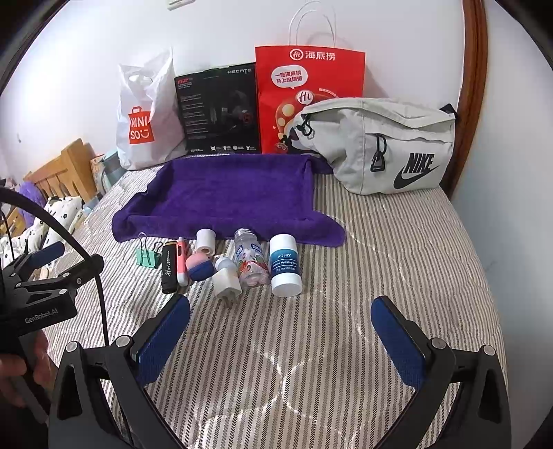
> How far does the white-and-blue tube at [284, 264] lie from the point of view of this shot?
Roughly 24.3 cm from the viewpoint.
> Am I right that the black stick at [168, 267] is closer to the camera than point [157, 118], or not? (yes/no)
yes
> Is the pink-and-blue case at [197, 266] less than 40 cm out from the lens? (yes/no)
yes
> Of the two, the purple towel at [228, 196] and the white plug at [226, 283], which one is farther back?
The purple towel.
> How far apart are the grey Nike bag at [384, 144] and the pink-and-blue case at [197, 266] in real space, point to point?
My estimate is 34.0 cm.
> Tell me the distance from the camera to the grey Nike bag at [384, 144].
It's about 29.8 cm away.
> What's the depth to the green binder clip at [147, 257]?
Roughly 27.8 cm from the viewpoint.
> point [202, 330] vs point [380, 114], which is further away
Point [380, 114], I'd say.
